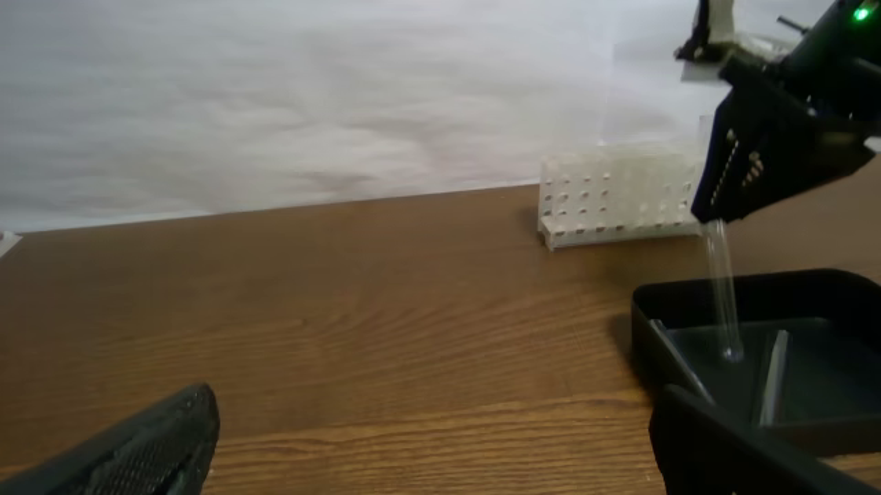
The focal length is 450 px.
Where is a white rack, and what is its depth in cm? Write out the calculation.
Pixel: (616, 201)
Edge pixels: (615, 146), (625, 240)
Size in the image = sqrt((625 - 615)**2 + (240 - 146)**2) = 95 px
True size ~ 10.3 cm
Depth = focal length * true size / size in the image = 450 * 10.3 / 95 = 48.8 cm
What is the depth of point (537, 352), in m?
0.354
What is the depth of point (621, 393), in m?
0.313
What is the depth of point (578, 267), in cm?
45.5
